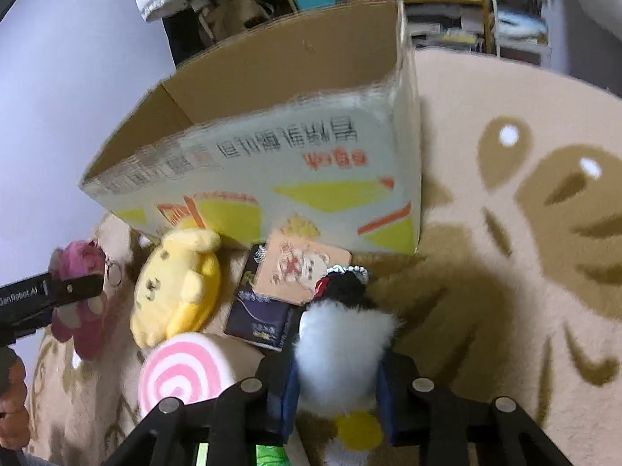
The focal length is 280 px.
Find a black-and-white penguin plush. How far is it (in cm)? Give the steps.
Pixel: (346, 336)
Opposite edges: (299, 329), (383, 354)
Size in pixels = sqrt((383 - 299)^2 + (354 - 329)^2) = 88 px
True size: about 3.3 cm
Distance = focal length * true size / size in pixels = 280 * 3.3 / 88 = 10.5 cm
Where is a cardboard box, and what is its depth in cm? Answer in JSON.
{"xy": [291, 125], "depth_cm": 9.5}
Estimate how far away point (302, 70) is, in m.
0.20
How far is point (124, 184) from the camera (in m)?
0.14
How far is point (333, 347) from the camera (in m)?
0.10
